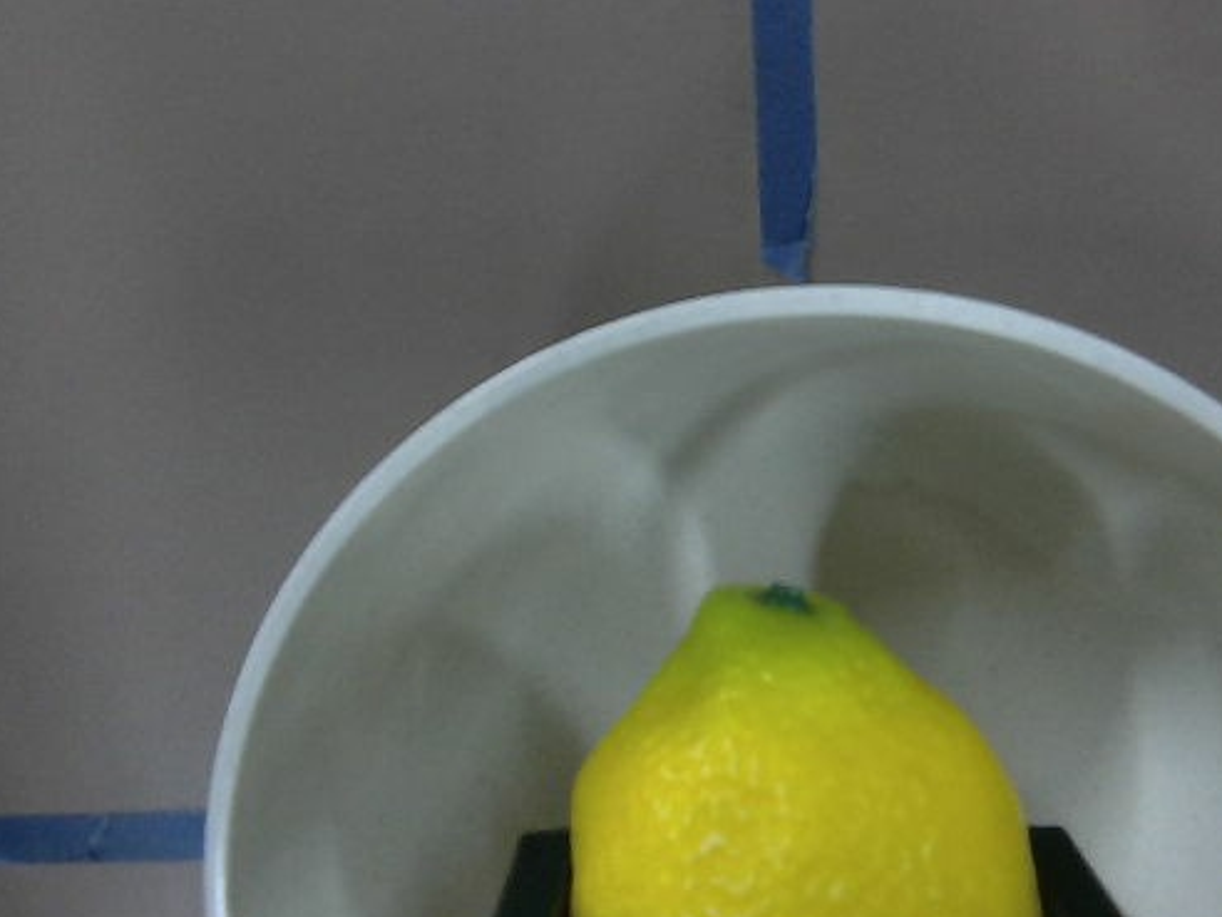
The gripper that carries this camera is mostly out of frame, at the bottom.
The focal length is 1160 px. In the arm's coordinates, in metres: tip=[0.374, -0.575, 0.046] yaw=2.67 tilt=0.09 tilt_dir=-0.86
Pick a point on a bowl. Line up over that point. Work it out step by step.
Bowl: at (1200, 677)
Spot straight below the gripper: (790, 888)
Offset right in the image ≈ 0.065 m
Offset up in the image ≈ 0.023 m
Image right, in the arm's axes = (cos(yaw), sin(yaw)) = (cos(2.67), sin(2.67)) = (-0.891, 0.454)
Image up, in the arm's axes = (-sin(yaw), cos(yaw)) = (-0.454, -0.891)
Move = offset right * image right + offset up * image up = 0.065 * (-0.891, 0.454) + 0.023 * (-0.454, -0.891) = (-0.068, 0.009) m
New position = tip + move = (0.374, -0.575) + (-0.068, 0.009) = (0.306, -0.566) m
Length of the move = sqrt((-0.068)^2 + 0.009^2) = 0.069 m
Lined up before the move (within 0.02 m)? 0.069 >= 0.02, so no
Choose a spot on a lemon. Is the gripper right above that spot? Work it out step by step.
Lemon: at (808, 880)
Spot straight below the gripper: (790, 888)
Offset right in the image ≈ 0.003 m
Offset up in the image ≈ 0.016 m
Image right, in the arm's axes = (cos(yaw), sin(yaw)) = (cos(2.67), sin(2.67)) = (-0.891, 0.454)
Image up, in the arm's axes = (-sin(yaw), cos(yaw)) = (-0.454, -0.891)
Move = offset right * image right + offset up * image up = 0.003 * (-0.891, 0.454) + 0.016 * (-0.454, -0.891) = (-0.010, -0.013) m
New position = tip + move = (0.374, -0.575) + (-0.010, -0.013) = (0.364, -0.588) m
Length of the move = sqrt((-0.010)^2 + (-0.013)^2) = 0.016 m
Lined up (within 0.02 m)? 0.016 < 0.02, so yes
